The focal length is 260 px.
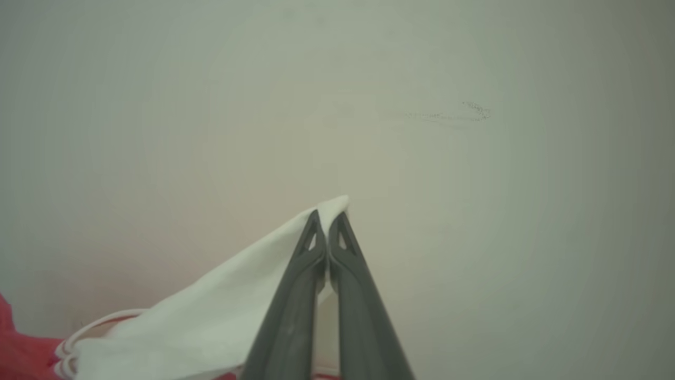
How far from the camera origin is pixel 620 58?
242 millimetres

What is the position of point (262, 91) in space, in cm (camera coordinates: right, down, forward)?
(-9.2, -14.3, 31.5)

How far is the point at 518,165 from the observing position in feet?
0.914

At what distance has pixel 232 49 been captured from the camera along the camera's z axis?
30.9cm

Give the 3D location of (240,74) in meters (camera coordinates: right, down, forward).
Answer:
(-0.118, -0.164, 0.313)

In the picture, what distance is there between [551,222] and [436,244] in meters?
0.125

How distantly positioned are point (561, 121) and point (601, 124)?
40 millimetres

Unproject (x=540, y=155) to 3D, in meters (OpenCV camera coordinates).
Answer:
(0.219, -0.057, 0.273)

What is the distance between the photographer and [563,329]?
264 millimetres

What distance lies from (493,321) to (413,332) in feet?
0.280

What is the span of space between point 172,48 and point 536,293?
0.518m

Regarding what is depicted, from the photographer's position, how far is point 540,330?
10.40 inches

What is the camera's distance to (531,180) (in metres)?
0.278

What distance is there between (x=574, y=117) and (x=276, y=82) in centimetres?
33.1

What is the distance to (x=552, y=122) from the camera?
266 mm

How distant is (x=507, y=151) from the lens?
27.9 cm

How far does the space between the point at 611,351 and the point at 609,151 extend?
0.207 meters

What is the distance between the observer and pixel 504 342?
26.3 cm
